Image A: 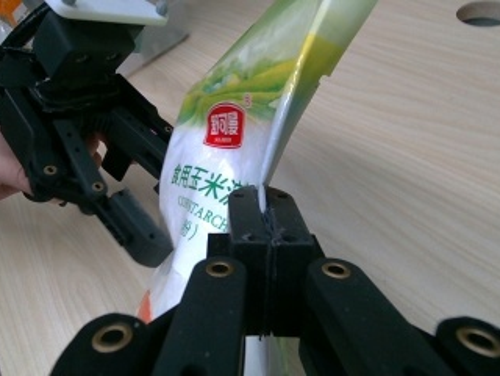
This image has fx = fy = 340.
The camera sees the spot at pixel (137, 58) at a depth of 15.6 inches.
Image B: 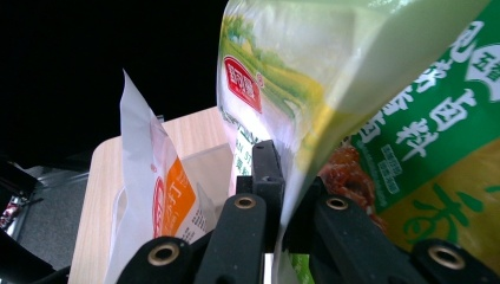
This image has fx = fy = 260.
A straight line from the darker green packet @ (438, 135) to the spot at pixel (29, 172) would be 61.9 inches long.
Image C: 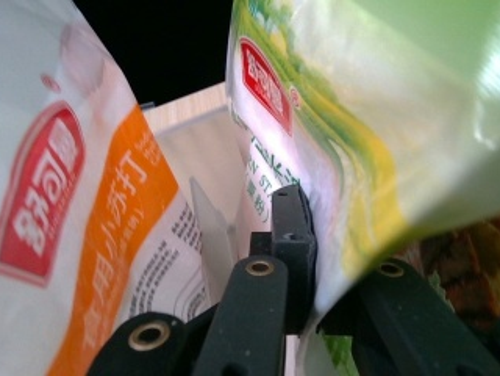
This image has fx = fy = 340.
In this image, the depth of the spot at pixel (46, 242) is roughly 3.0 inches.
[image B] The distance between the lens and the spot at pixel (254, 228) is 2.4 inches.
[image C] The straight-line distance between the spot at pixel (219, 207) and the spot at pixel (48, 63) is 6.1 inches.
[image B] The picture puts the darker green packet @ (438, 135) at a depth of 6.0 inches.
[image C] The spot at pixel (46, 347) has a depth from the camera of 2.9 inches.
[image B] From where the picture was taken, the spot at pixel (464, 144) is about 5.4 inches away.
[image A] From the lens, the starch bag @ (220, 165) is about 5.2 inches away.
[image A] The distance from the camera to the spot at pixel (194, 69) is 15.4 inches.
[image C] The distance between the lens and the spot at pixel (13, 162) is 2.7 inches.
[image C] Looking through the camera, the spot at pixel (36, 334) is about 2.8 inches away.
